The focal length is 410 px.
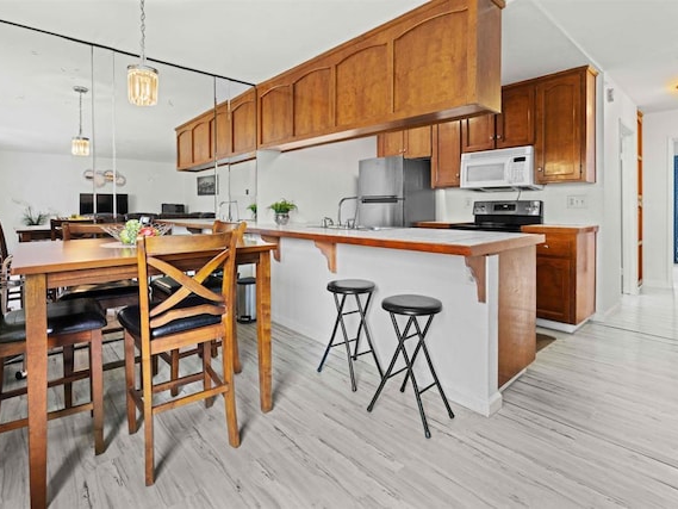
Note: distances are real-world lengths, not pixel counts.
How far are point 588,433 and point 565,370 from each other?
84 centimetres

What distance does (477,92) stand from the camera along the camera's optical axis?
2360 millimetres

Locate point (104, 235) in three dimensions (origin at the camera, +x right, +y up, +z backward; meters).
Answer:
(-2.10, 0.17, -3.71)

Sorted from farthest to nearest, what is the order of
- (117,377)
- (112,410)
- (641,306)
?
(641,306) → (117,377) → (112,410)

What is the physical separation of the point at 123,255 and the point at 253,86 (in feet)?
10.1

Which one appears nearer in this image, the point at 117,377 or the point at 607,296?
the point at 117,377

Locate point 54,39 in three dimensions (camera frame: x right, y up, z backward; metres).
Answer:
(-2.16, 1.63, -3.16)

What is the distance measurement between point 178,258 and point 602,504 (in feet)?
6.19

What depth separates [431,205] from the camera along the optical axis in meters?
5.13

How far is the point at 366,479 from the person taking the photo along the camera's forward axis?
5.23ft

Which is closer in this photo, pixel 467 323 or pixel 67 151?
pixel 467 323

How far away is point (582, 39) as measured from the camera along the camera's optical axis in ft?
10.4

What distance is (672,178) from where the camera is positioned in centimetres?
542

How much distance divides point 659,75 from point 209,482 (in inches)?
202

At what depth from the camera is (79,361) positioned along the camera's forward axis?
287cm

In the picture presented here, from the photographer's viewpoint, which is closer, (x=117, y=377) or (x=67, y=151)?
(x=117, y=377)

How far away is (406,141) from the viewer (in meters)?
5.08

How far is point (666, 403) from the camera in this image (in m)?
2.19

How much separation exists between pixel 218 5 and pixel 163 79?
154 cm

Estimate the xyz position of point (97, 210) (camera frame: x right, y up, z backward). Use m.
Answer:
(-2.26, 0.41, -3.89)

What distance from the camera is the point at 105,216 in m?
3.88

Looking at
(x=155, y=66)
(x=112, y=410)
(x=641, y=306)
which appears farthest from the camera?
(x=641, y=306)

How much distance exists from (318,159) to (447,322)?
10.8 ft
